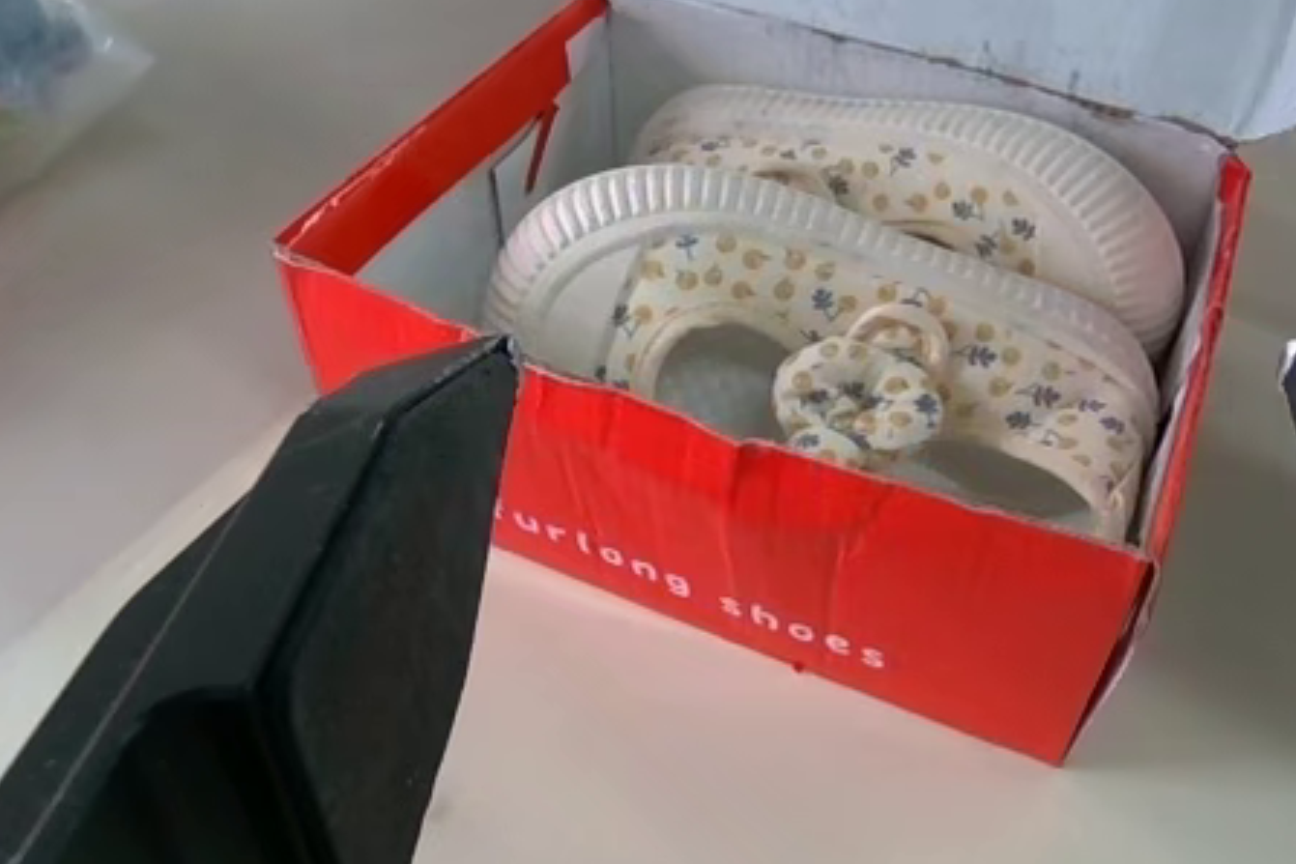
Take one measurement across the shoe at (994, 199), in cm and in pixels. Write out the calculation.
Actual span ≈ 14.7 cm
Edges: (698, 89), (1184, 270)
Span in the image = √((1184 - 698)² + (270 - 89)²) = 519 px
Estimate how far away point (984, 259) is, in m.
0.287
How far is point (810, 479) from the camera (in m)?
0.212
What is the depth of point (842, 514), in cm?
21.4
